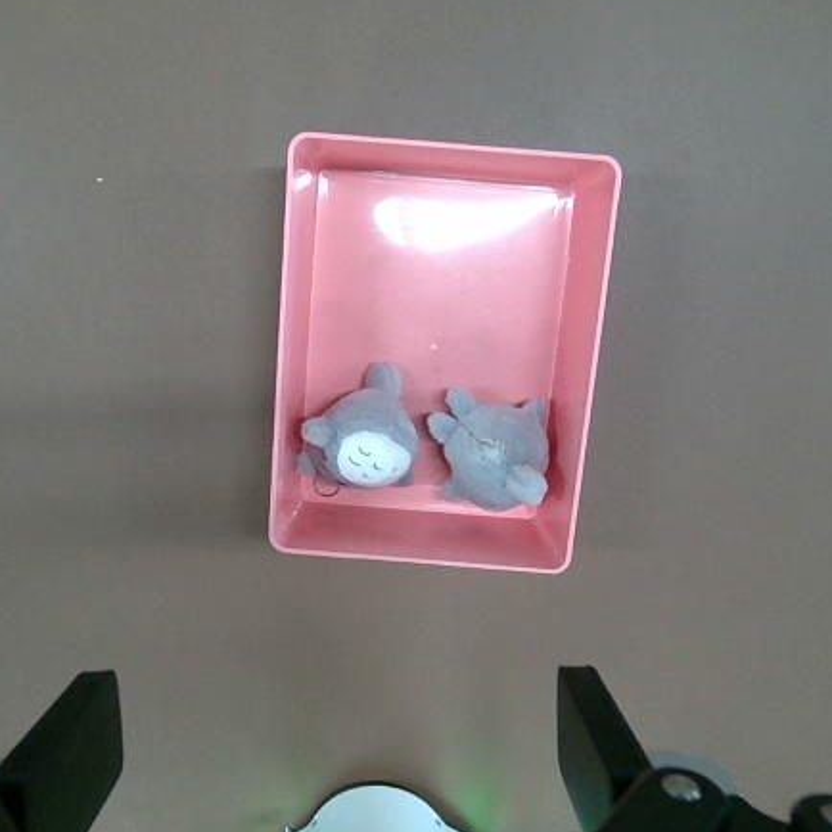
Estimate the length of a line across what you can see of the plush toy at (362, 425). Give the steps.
Real size ≈ 9.1 cm
Opposite edges: (303, 425), (413, 425)
Size in pixels = 413 - 303 = 110 px
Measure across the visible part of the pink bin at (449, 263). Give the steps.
Real size ≈ 32.5 cm
Opposite edges: (424, 563), (456, 146)
Size in pixels = sqrt((456 - 424)^2 + (563 - 146)^2) = 418 px
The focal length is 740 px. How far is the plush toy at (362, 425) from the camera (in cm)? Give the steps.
Distance = focal length * real size / size in pixels = 740 * 9.1 / 110 = 61.2 cm
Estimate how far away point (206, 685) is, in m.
0.727
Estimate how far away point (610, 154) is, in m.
0.621
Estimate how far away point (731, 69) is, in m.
0.606
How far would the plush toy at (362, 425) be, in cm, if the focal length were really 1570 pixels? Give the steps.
Distance = focal length * real size / size in pixels = 1570 * 9.1 / 110 = 129.9 cm
